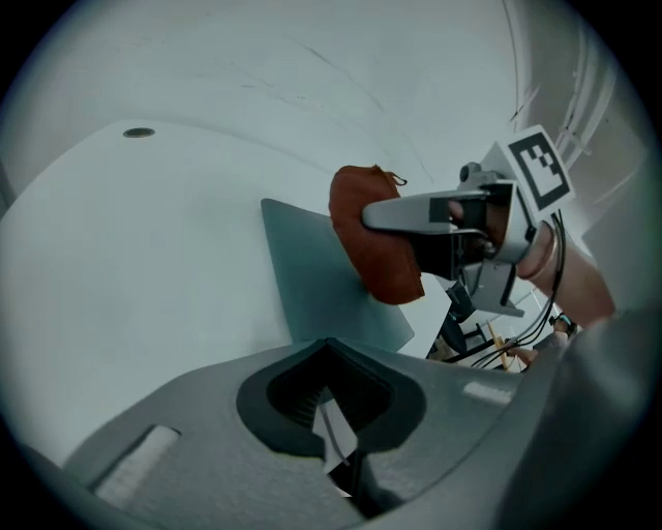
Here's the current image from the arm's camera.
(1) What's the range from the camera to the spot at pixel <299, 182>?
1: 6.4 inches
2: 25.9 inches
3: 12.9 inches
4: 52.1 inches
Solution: 3
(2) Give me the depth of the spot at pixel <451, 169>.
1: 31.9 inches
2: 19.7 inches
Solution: 1
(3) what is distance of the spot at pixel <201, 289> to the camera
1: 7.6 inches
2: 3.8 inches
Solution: 2
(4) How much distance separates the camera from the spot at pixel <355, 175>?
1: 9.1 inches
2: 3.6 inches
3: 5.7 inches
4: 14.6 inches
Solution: 3
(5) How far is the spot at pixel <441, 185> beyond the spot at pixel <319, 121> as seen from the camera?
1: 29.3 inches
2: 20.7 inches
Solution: 2
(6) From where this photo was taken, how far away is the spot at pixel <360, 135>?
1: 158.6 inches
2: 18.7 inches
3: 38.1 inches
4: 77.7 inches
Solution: 2
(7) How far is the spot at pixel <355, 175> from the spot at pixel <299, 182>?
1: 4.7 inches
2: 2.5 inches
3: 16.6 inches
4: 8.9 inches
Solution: 4
